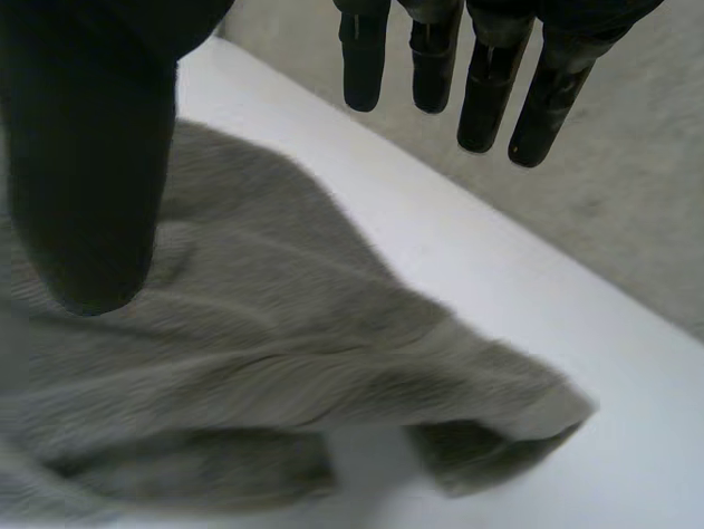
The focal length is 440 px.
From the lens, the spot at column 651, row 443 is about 38.9 cm away.
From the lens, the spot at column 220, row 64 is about 73.1 cm away.
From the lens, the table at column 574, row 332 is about 47.9 cm away.
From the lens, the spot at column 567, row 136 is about 57.8 cm away.
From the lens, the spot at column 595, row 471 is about 35.1 cm away.
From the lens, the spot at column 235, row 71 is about 72.3 cm away.
